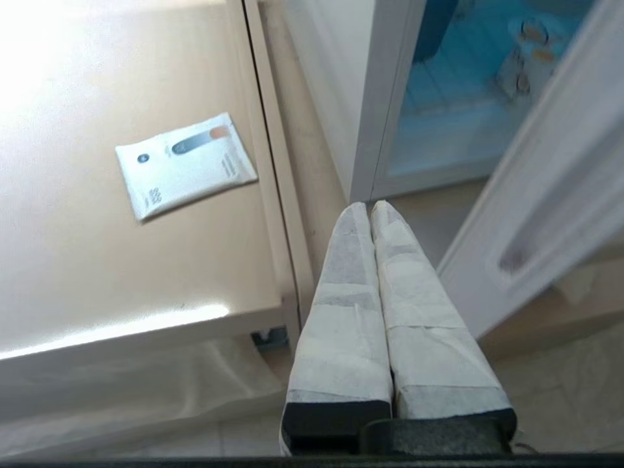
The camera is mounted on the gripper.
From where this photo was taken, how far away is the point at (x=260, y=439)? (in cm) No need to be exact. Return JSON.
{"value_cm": 114}

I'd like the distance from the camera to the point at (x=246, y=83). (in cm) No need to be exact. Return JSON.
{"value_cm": 50}

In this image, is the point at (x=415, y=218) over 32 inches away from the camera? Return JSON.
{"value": false}

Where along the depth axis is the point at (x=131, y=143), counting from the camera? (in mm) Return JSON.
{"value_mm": 484}

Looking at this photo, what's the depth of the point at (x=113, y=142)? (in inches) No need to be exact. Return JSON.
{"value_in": 19}

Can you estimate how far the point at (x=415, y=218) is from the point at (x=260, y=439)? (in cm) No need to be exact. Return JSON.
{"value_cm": 94}

